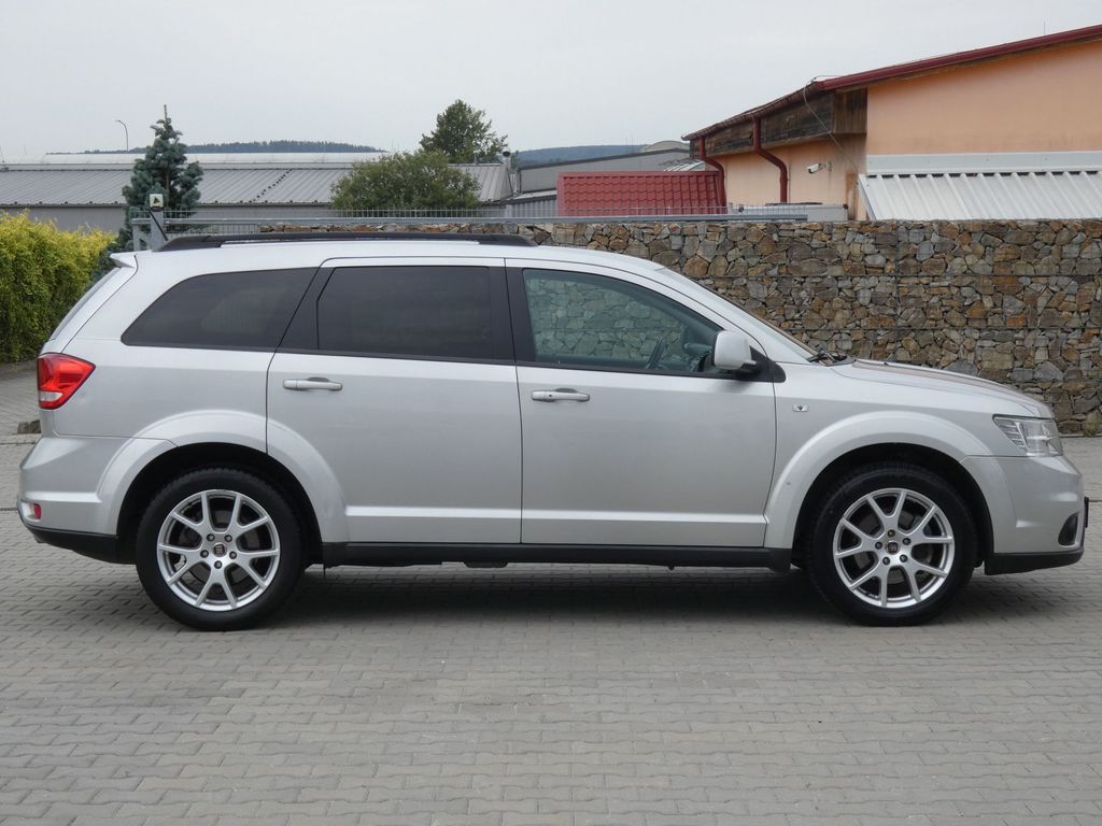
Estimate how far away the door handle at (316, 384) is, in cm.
817.6
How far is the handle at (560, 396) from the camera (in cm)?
822.4
